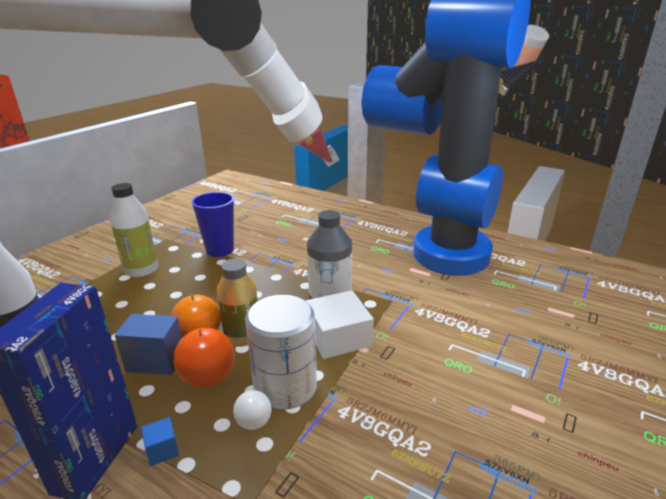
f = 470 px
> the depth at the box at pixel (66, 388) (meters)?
About 0.400 m.
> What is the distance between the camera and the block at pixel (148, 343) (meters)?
About 0.559 m.
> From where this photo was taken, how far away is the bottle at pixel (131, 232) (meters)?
About 0.743 m.
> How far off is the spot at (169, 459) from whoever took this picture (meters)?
About 0.477 m.
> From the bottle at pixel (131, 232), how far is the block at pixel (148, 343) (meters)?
About 0.250 m.
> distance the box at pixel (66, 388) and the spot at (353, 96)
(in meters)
About 1.723 m.
